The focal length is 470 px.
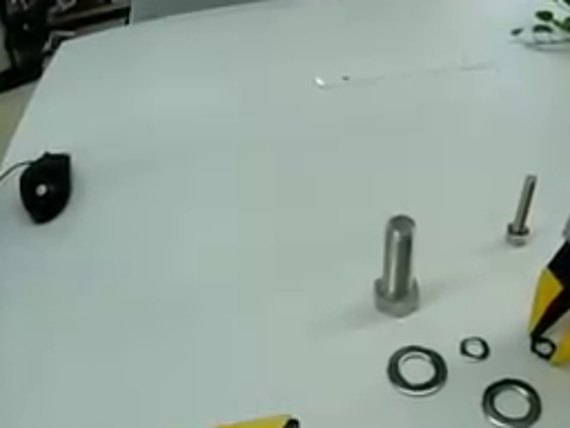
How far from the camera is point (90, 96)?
68.2cm

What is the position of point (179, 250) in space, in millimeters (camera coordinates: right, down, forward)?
(-87, 29, 377)

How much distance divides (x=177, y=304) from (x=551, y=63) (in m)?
0.725

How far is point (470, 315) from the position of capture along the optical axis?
29.3 cm

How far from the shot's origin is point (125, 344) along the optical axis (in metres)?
0.305

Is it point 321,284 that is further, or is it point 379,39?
point 379,39

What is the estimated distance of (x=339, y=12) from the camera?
97.8 centimetres

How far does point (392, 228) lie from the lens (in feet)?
0.891

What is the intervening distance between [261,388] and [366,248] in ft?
0.463

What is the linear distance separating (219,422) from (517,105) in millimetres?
525

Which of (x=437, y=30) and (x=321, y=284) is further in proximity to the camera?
(x=437, y=30)

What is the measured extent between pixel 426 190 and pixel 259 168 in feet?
0.537

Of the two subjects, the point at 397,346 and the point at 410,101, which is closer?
the point at 397,346

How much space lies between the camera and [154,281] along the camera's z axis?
1.150ft

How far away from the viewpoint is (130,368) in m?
0.288

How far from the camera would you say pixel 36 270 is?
373 mm

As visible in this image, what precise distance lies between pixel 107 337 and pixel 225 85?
43.1 cm

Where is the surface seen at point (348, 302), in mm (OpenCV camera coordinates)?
(42, 60, 316)

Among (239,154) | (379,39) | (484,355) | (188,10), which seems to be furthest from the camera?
(188,10)

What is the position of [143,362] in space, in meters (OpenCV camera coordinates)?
(-0.098, 0.093, 0.292)

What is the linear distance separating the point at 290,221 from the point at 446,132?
22.6cm

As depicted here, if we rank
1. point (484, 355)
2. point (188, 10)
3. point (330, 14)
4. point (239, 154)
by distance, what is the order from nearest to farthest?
point (484, 355), point (239, 154), point (330, 14), point (188, 10)

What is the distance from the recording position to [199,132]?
0.539 m
